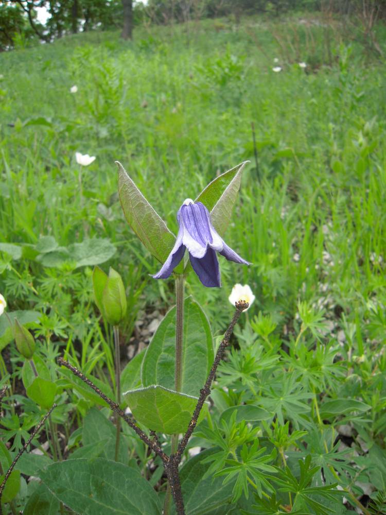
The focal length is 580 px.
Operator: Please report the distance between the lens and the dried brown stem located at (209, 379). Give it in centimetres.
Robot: 36.4
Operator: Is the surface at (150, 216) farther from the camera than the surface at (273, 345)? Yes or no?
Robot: No.
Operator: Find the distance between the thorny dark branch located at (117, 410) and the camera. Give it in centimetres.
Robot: 39.1
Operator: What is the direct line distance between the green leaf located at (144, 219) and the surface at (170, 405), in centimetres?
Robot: 12.7
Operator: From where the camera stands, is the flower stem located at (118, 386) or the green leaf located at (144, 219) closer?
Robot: green leaf
